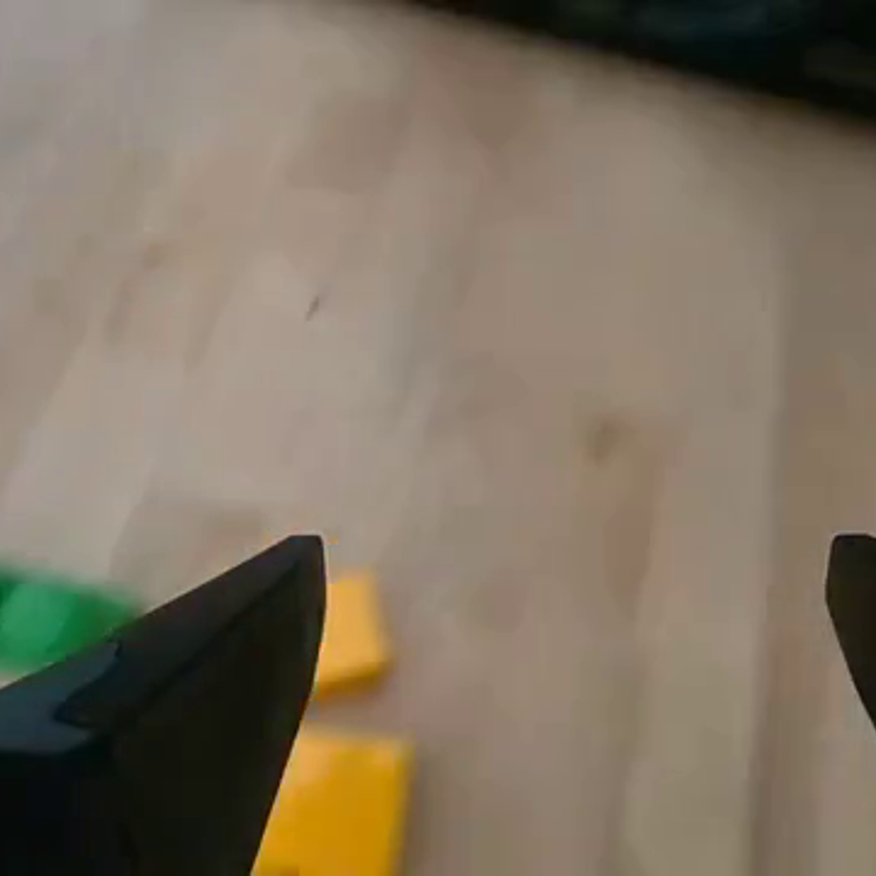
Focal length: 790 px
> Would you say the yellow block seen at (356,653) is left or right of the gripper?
left
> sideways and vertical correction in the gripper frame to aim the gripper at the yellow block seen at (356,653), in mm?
56mm to the left; 92mm down
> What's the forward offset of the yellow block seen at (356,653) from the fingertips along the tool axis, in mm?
~116mm
